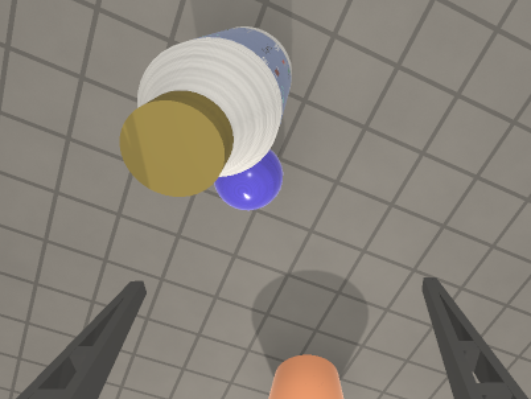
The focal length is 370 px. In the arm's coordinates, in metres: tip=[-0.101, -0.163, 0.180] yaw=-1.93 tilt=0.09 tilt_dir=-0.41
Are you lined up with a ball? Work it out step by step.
Ball: at (252, 184)
Spot straight below the gripper: (300, 127)
Gap right in the image ~ -0.026 m
Gap up in the image ~ -0.021 m
Image right, in the arm's axes = (cos(yaw), sin(yaw)) = (cos(-1.93), sin(-1.93)) = (-0.352, -0.936)
Image up, in the arm's axes = (-sin(yaw), cos(yaw)) = (0.936, -0.352)
Move = gap right * image right + gap up * image up = -0.026 * (-0.352, -0.936) + (-0.021) * (0.936, -0.352) = (-0.011, 0.032) m
New position = tip + move = (-0.101, -0.163) + (-0.011, 0.032) = (-0.112, -0.131) m
Distance to move = sqrt((-0.011)**2 + 0.032**2) = 0.034 m
Lined up (within 0.02 m)? 0.034 >= 0.02, so no
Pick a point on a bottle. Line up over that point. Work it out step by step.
Bottle: at (196, 128)
Spot straight below the gripper: (300, 127)
Gap right in the image ~ -0.024 m
Gap up in the image ~ 0.042 m
Image right, in the arm's axes = (cos(yaw), sin(yaw)) = (cos(-1.93), sin(-1.93)) = (-0.352, -0.936)
Image up, in the arm's axes = (-sin(yaw), cos(yaw)) = (0.936, -0.352)
Move = gap right * image right + gap up * image up = -0.024 * (-0.352, -0.936) + 0.042 * (0.936, -0.352) = (0.048, 0.008) m
New position = tip + move = (-0.101, -0.163) + (0.048, 0.008) = (-0.053, -0.155) m
Distance to move = sqrt(0.048**2 + 0.008**2) = 0.049 m
Lined up to begin with (within 0.02 m)? 0.049 >= 0.02, so no
